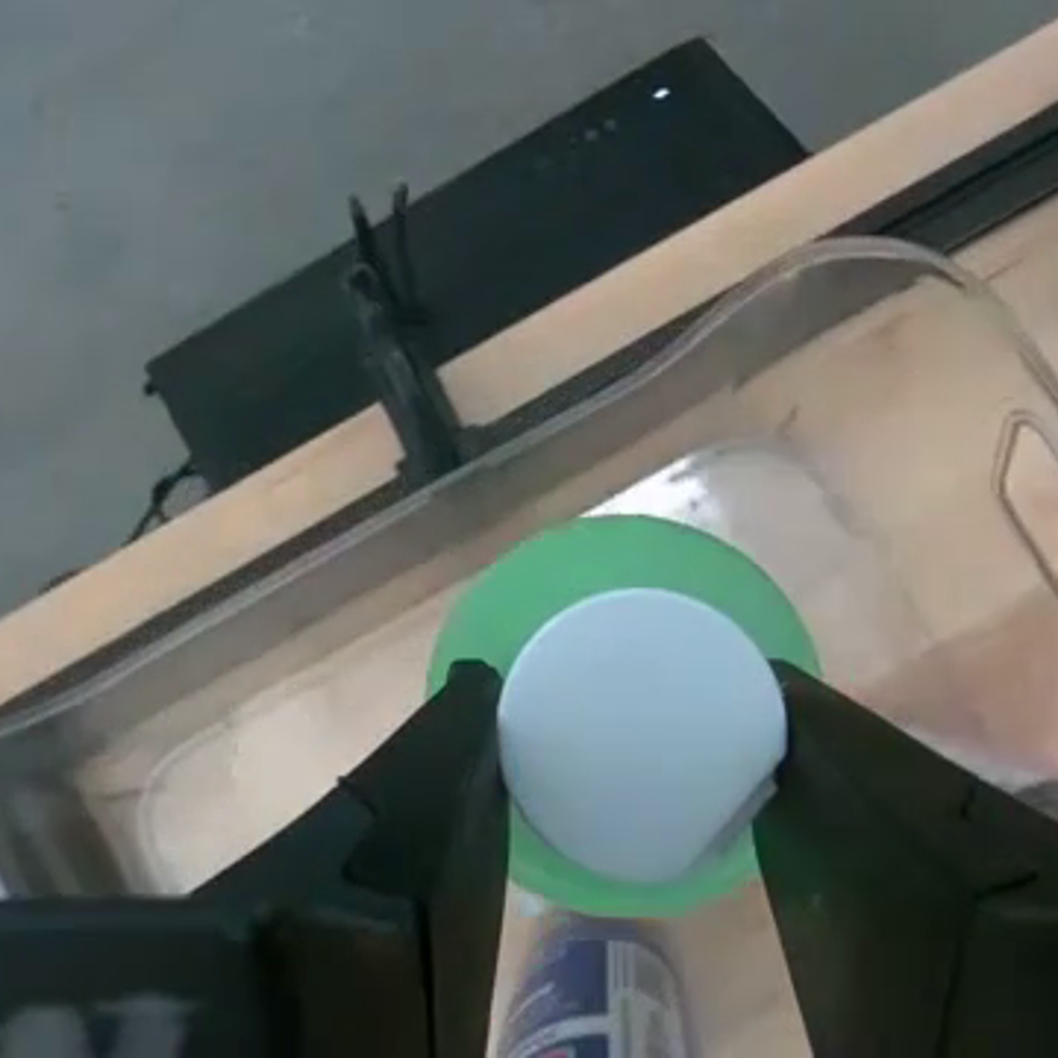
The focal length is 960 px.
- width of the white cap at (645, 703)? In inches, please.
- 1.1 inches
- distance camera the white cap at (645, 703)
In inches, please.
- 3.5 inches
